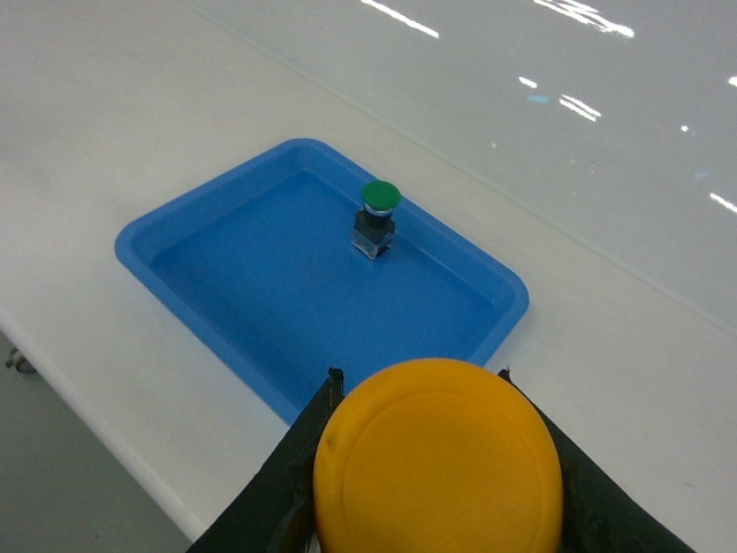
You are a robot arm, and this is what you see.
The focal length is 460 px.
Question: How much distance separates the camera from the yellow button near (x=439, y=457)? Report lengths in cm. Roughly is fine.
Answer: 7 cm

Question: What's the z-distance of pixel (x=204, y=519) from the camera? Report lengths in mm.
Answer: 317 mm

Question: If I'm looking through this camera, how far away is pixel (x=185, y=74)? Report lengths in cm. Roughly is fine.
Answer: 64 cm

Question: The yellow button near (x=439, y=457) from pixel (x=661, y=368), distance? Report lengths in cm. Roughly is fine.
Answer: 48 cm

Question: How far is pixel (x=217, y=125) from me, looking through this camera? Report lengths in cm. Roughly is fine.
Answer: 59 cm

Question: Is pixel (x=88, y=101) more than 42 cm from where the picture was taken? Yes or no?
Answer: yes

